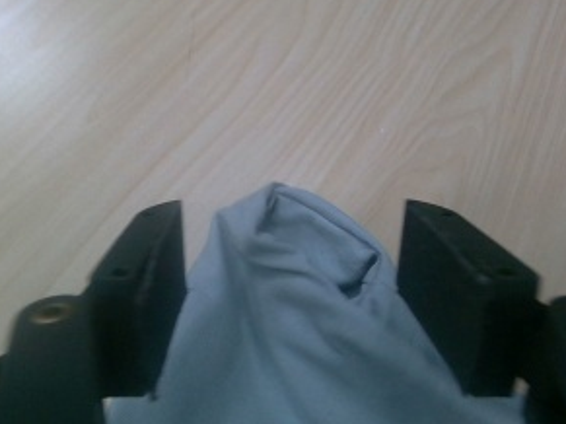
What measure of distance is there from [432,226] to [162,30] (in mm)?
239

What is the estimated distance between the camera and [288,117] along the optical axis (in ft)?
0.808

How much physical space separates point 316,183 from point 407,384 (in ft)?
0.345

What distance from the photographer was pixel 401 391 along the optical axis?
0.183 meters

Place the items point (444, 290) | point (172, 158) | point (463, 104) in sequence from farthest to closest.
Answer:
point (463, 104), point (172, 158), point (444, 290)

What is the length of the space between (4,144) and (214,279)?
0.466ft

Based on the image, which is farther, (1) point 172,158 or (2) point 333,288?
(1) point 172,158

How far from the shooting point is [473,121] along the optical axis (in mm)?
258

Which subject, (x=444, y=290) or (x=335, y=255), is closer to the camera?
(x=444, y=290)

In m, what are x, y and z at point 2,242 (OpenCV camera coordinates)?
(-0.139, 0.015, 0.198)

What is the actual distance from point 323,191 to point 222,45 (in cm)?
11.8

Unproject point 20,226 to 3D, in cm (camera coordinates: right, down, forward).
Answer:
(-13.2, 0.7, 20.3)

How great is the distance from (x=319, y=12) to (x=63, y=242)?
8.55 inches

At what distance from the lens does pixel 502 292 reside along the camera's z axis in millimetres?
71

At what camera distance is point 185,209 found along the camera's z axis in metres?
0.216

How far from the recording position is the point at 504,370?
75 mm

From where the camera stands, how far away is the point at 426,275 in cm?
9.1

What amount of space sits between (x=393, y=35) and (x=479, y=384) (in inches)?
10.05

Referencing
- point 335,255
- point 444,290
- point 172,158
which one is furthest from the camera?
point 172,158

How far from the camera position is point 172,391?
0.173 m

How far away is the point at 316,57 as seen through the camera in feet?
0.878

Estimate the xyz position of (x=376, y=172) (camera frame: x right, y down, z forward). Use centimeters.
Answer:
(5.1, -2.2, 23.6)

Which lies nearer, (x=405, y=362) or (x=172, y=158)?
(x=405, y=362)
